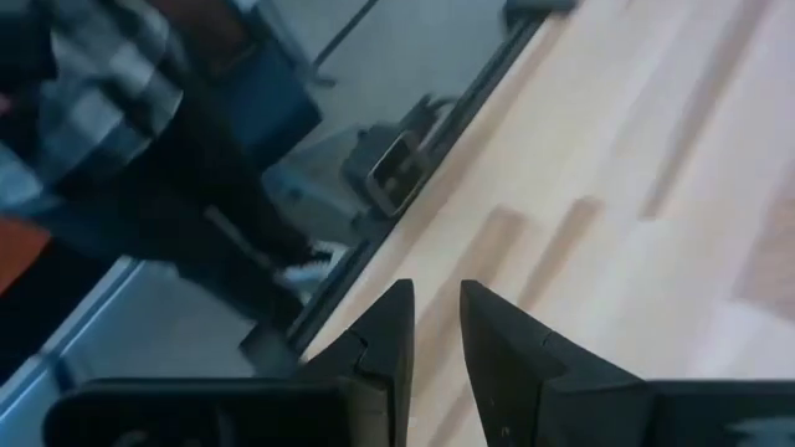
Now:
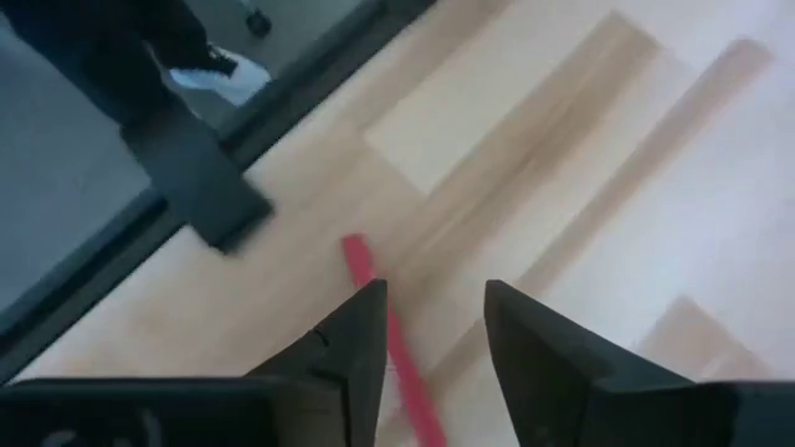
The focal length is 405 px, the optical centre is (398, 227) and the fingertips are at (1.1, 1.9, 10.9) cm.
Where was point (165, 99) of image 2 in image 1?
[277, 294]
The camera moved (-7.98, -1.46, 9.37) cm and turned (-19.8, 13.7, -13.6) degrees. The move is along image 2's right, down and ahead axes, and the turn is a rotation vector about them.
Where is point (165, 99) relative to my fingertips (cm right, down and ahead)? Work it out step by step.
Match in image 1: (277, 294)
Lens distortion: small
Without the rotation = (277, 294) rotated by (19.8, -13.7, 13.6) degrees = (161, 105)
Parallax in y = 105 - 99 = 6 px, too small to triangulate
Estimated depth ≈ 15.2 cm
Right of the camera = (x - centre x) · depth / focal length = (165 - 398) · 15.2 / 405 = -8.7 cm
Down from the camera = (y - centre y) · depth / focal length = (99 - 227) · 15.2 / 405 = -4.8 cm
Offset = (right, down, depth) - fingertips = (-8.7, -4.8, 15.2) - (1.1, 1.9, 10.9) = (-9.8, -6.7, 4.3) cm
Would the fingertips close on that exact spot? no
